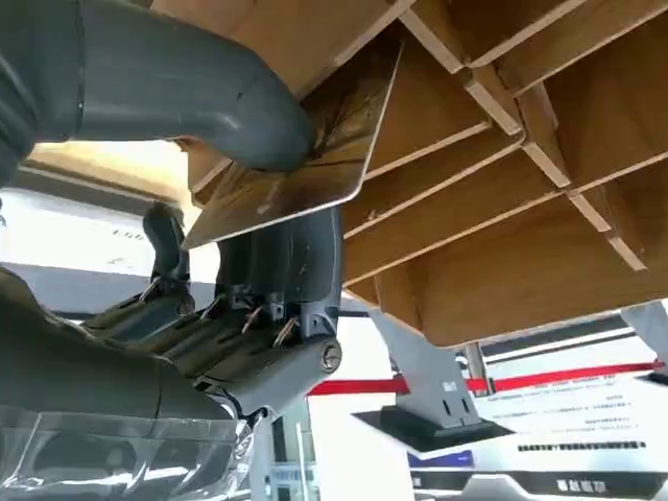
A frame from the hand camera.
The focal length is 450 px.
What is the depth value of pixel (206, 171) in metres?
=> Around 0.16m.
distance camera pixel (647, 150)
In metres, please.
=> The depth is 0.13m.
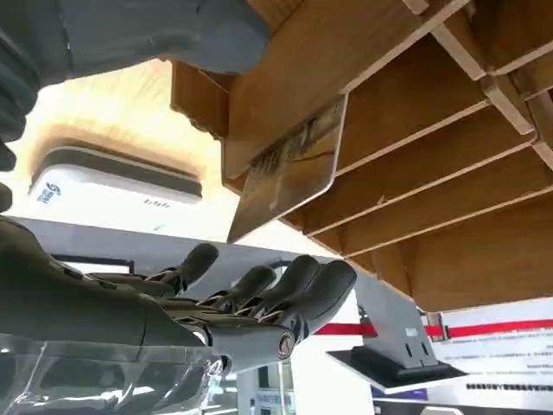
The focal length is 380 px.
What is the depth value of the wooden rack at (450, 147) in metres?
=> Around 0.14m.
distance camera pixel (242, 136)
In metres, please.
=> The depth is 0.16m.
